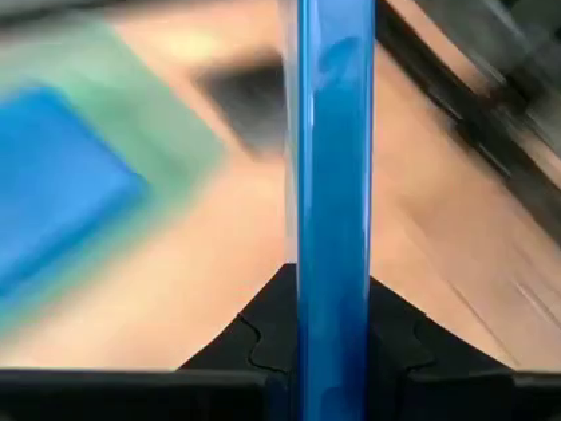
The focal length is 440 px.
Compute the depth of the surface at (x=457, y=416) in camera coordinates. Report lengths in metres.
0.043 metres
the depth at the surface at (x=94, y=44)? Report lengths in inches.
18.3 inches
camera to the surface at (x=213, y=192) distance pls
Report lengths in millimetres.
452 millimetres
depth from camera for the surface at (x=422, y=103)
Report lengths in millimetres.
675 millimetres
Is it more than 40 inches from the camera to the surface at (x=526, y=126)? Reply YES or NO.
NO
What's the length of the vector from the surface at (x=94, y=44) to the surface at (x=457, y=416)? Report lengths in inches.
20.5 inches
